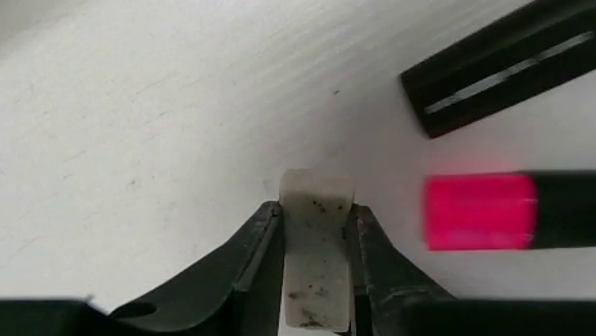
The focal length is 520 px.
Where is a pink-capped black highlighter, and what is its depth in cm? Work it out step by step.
Position in the image: (580, 210)
Endpoints: (579, 171), (582, 246)
Apparent size = sqrt((582 - 579)**2 + (246 - 171)**2) = 75 px
Physical size ~ 2.5 cm
Distance = focal length * physical size / apparent size = 520 * 2.5 / 75 = 17.3 cm
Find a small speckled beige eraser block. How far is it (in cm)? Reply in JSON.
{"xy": [317, 259], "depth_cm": 15.4}
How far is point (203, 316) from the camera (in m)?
0.07
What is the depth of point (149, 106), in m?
0.17
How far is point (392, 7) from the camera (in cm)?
15.7
